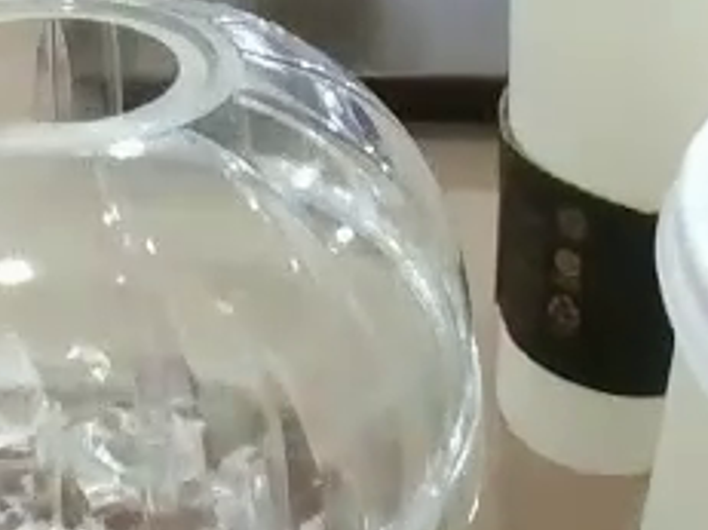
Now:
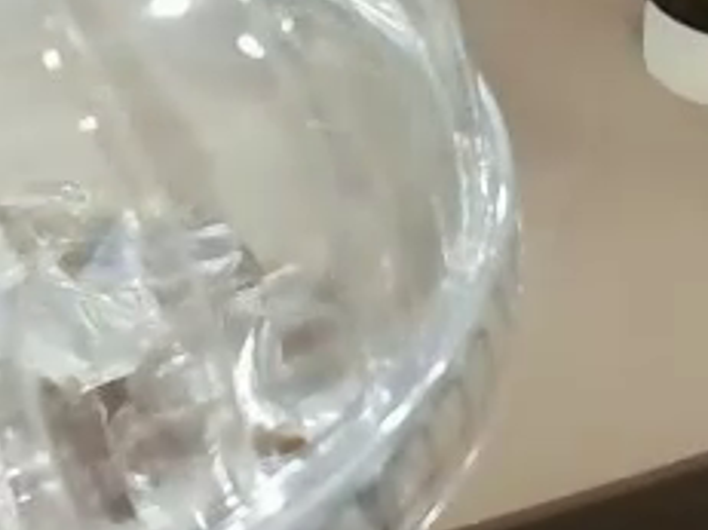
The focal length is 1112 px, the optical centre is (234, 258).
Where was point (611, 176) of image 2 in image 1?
out of view
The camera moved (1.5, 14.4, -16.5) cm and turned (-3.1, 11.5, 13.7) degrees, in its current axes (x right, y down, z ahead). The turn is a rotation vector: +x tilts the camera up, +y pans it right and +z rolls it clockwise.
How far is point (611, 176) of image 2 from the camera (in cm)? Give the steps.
In image 1: out of view, so can't triangulate
Estimated depth ≈ 35.3 cm
